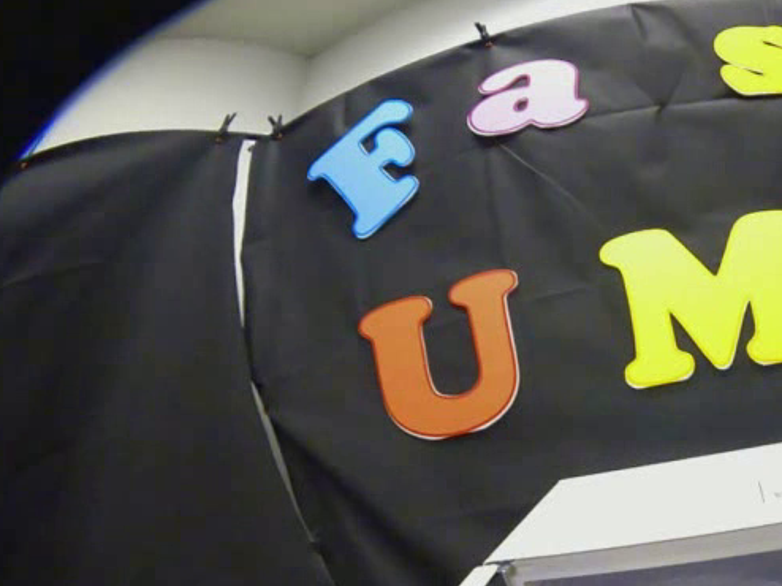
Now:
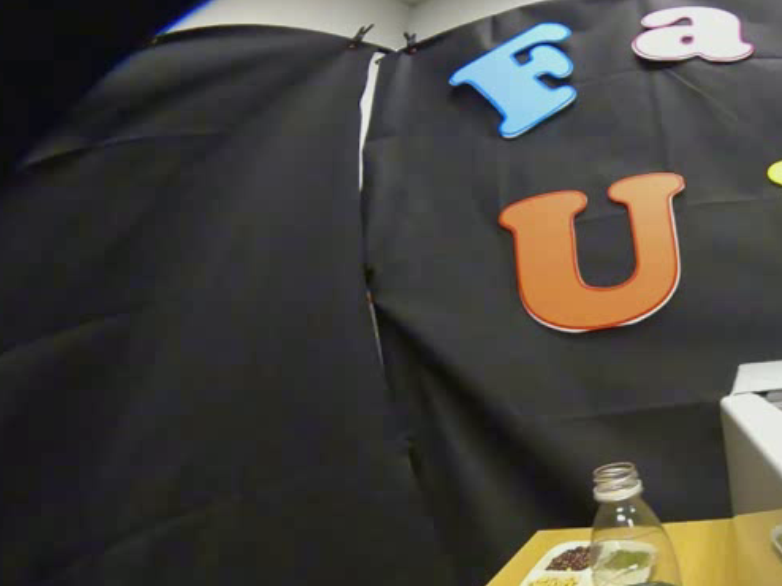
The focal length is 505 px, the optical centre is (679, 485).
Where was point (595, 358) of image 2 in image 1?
[458, 461]
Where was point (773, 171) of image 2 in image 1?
[604, 252]
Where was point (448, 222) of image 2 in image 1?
[319, 331]
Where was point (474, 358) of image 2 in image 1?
[356, 464]
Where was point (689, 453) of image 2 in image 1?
hidden
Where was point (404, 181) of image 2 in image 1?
[280, 294]
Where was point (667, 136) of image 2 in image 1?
[501, 224]
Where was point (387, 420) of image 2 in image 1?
[294, 522]
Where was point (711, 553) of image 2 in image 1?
out of view
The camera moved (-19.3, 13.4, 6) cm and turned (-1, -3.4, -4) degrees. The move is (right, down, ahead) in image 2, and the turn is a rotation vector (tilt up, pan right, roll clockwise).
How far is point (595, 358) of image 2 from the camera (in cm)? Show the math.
Match in image 1: (458, 461)
Lens distortion: too large to triangulate
Estimated depth ≈ 73.7 cm
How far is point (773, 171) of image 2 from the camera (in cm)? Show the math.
Match in image 1: (604, 252)
Lens distortion: too large to triangulate
Estimated depth ≈ 64.8 cm
